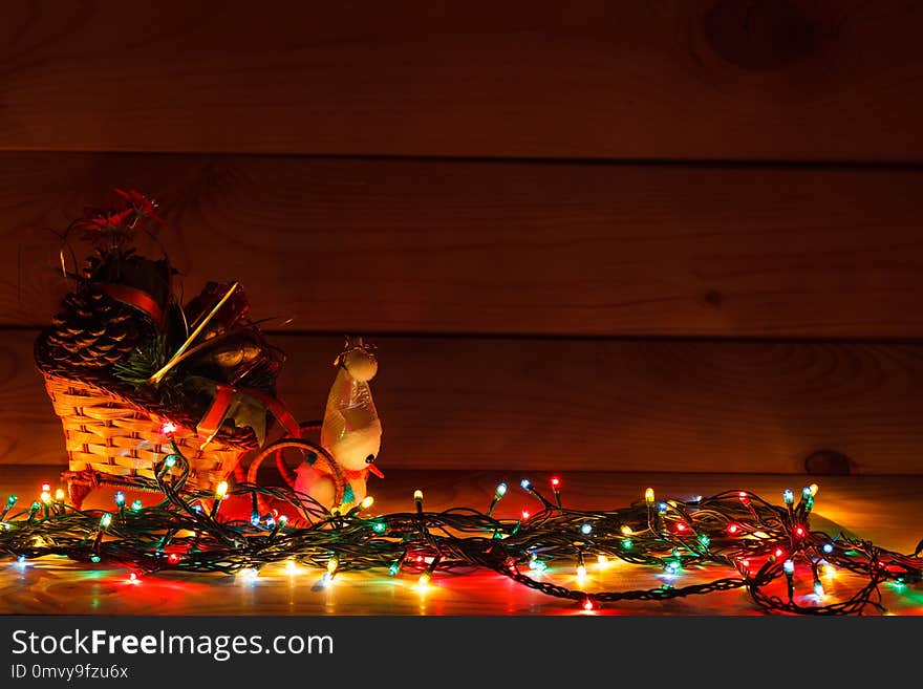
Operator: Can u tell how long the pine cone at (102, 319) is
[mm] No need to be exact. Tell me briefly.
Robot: Roughly 91mm at its longest.
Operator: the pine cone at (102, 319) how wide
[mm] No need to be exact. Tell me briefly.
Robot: Close to 53mm.
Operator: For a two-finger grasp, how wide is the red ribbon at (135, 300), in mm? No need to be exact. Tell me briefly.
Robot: Somewhere near 11mm.
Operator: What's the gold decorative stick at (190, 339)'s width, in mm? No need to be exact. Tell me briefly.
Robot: Around 4mm, I'd say.
